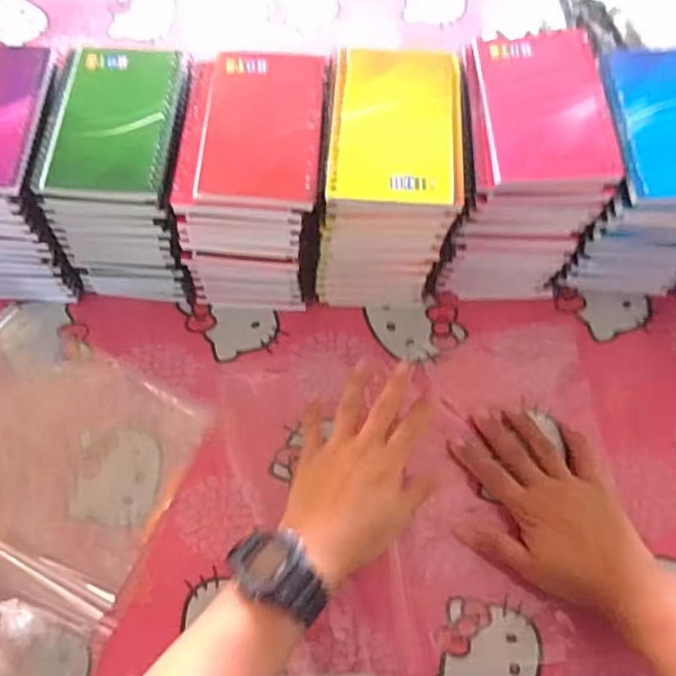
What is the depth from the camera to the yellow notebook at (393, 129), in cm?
42.1
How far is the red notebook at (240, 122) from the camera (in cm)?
43.7
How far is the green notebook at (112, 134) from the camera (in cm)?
44.1
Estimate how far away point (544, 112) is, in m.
0.422
